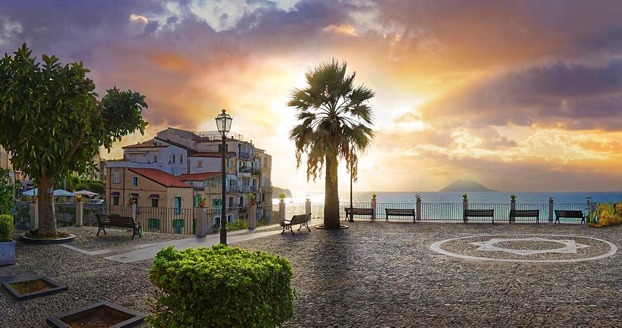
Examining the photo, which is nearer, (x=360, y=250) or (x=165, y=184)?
(x=360, y=250)

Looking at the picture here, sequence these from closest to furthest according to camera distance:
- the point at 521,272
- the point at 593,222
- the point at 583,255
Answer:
1. the point at 521,272
2. the point at 583,255
3. the point at 593,222

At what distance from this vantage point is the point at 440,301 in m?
8.12

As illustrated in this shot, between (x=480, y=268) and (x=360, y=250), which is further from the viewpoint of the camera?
(x=360, y=250)

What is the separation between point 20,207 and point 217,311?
2403cm

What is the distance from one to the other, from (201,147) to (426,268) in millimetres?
53048

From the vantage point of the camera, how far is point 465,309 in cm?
762

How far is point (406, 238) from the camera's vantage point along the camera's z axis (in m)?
17.9

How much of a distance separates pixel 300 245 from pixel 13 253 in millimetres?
10087

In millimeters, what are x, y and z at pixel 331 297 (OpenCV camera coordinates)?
(462, 3052, 8422)

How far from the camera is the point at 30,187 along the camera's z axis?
193ft

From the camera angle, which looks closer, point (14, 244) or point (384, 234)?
point (14, 244)

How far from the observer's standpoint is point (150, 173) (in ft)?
168

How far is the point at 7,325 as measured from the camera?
6.70m

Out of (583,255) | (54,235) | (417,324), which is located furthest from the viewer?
(54,235)

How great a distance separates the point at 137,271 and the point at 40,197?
953 centimetres

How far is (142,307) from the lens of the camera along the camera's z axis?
7.58 meters

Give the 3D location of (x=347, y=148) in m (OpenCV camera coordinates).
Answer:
(2.13, -0.89, 21.56)

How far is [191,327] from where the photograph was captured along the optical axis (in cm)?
479

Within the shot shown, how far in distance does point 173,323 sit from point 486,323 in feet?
18.2

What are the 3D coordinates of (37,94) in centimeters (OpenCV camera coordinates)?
(-1096, -278, 1476)

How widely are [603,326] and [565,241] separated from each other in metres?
11.8

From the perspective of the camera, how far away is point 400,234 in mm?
19500
